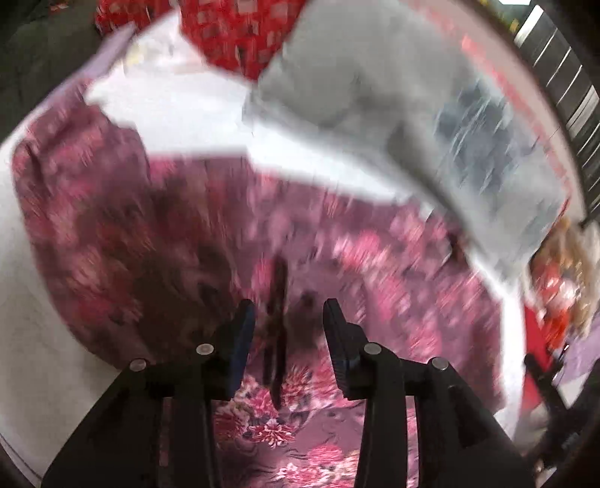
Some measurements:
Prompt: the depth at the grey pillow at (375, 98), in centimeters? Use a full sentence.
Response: Looking through the camera, the grey pillow at (375, 98) is about 20.2 cm away.

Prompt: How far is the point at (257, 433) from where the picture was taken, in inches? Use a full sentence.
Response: From the lens, the point at (257, 433) is about 3.8 in away.

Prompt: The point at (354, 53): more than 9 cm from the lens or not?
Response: yes

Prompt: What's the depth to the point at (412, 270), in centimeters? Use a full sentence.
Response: The point at (412, 270) has a depth from the camera of 19.0 cm.

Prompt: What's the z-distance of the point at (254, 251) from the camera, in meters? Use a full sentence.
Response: The camera is separated from the point at (254, 251) by 0.141 m.

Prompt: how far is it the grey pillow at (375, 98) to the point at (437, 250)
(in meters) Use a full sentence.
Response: The point at (437, 250) lies at a distance from the grey pillow at (375, 98) of about 0.179 m.

